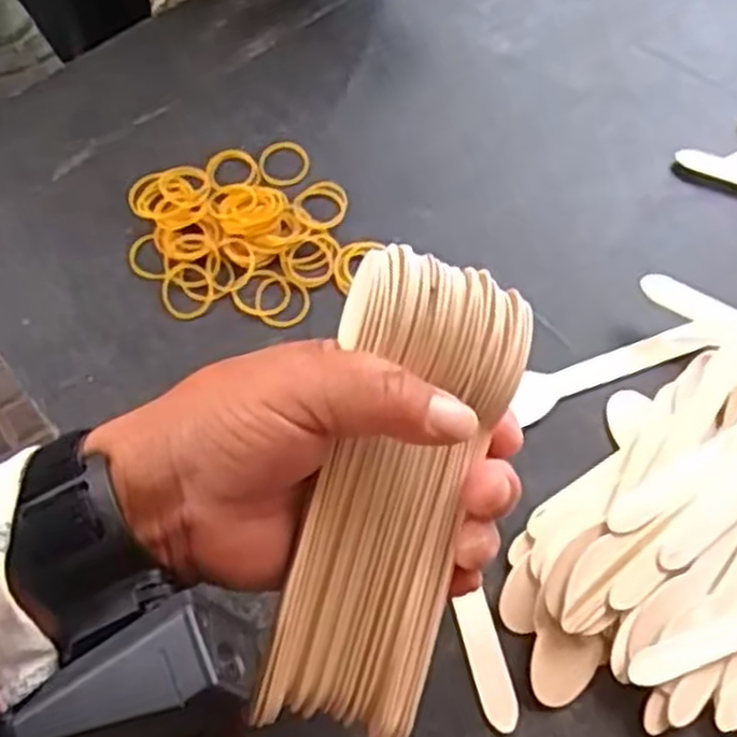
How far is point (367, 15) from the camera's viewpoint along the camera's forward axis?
1.733 ft

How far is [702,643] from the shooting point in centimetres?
35.3

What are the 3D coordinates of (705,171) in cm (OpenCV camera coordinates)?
(19.5, -11.4, 47.6)

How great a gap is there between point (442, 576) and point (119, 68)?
38.6cm

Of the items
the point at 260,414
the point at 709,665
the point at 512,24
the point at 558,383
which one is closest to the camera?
the point at 260,414

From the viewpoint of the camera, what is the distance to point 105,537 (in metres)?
0.241

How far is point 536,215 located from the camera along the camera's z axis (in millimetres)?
458

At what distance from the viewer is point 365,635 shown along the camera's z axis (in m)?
0.273

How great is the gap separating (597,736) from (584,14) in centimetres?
42.6

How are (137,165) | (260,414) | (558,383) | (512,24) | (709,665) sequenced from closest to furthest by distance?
(260,414), (709,665), (558,383), (137,165), (512,24)

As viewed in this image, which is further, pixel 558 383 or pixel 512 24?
pixel 512 24

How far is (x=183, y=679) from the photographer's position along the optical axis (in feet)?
0.744

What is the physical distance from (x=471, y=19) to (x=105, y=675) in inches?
17.93

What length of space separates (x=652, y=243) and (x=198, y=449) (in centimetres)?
31.1

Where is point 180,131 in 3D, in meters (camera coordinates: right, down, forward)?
(-0.113, -0.142, 0.484)

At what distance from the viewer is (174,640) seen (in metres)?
0.231

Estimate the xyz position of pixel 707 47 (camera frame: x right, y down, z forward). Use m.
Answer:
(0.213, -0.201, 0.516)

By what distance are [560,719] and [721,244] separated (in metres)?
0.267

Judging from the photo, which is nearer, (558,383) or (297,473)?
(297,473)

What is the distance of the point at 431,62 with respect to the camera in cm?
51.4

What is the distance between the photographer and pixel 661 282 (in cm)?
41.3

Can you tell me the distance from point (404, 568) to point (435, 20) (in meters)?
0.391
